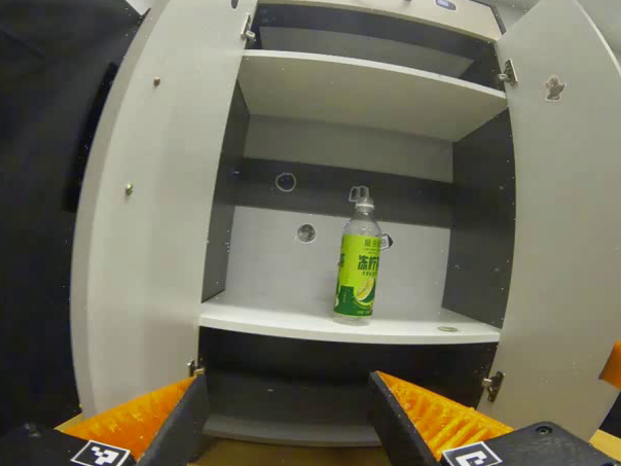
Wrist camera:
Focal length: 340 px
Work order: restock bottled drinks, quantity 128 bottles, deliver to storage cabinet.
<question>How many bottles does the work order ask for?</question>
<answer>128 bottles</answer>
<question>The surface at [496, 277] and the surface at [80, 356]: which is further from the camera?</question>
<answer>the surface at [496, 277]</answer>
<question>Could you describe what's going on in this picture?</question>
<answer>A pale cabinet stands with both doors open, showing shelves and a dark grey interior. A single plastic bottle with a green and yellow label stands on one of the shelves. At the bottom of the view are orange gripper fingers with black parts and black-and-white markers.</answer>
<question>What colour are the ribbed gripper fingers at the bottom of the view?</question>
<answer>Orange</answer>
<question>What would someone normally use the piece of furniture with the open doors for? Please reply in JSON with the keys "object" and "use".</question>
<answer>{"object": "cabinet", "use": "storing things on shelves behind doors"}</answer>
